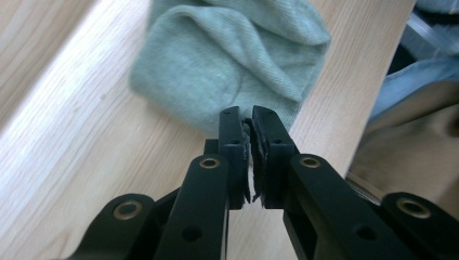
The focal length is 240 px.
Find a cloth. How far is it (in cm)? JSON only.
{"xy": [233, 52], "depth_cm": 10.8}
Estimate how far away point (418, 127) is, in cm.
21.7
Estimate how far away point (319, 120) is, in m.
0.150
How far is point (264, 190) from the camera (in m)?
0.080
